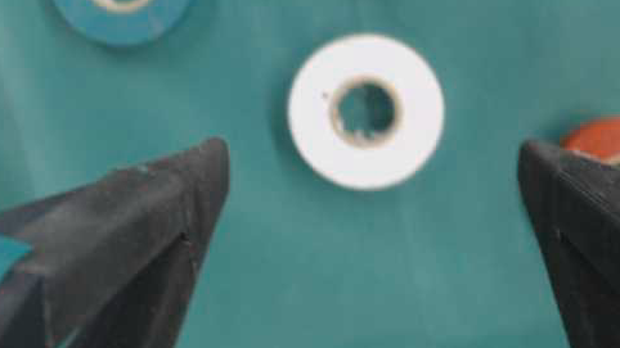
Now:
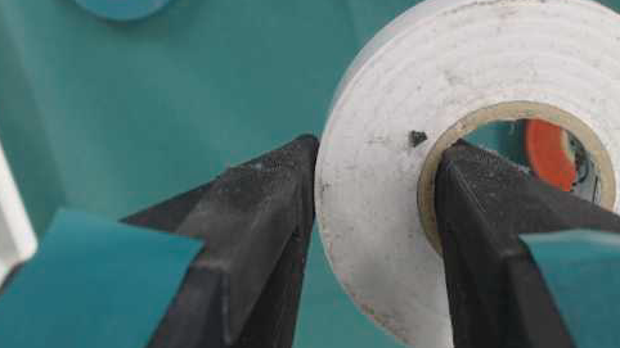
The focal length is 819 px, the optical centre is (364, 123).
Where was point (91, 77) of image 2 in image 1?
[82, 106]
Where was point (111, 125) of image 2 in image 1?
[100, 158]
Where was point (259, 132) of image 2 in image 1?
[261, 173]
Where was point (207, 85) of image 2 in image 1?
[207, 119]
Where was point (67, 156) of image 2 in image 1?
[50, 190]
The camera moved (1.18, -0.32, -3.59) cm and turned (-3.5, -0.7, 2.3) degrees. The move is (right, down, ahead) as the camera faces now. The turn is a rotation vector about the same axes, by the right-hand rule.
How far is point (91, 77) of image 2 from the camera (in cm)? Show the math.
Match in image 1: (82, 106)
Lens distortion: small
Corrected for the turn = (82, 106) rotated by (3.5, 0.7, -2.3) degrees = (91, 67)
Disparity in y = 67 - 77 = -10 px
Pixels from centre = 67 - 123 = -56 px
Depth = (focal length * move down - pixels from centre * move ahead) / disparity = (819 * (-0.32) - (-56) * (-3.59)) / (-10) = (-262.08 - 201.04) / (-10) = -463.12 / (-10) = 46.3 cm
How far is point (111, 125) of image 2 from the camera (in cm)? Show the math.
Match in image 1: (100, 158)
Lens distortion: small
Corrected for the turn = (100, 158) rotated by (3.5, 0.7, -2.3) degrees = (112, 118)
Disparity in y = 118 - 125 = -7 px, too small to triangulate
Depth: about 46.8 cm
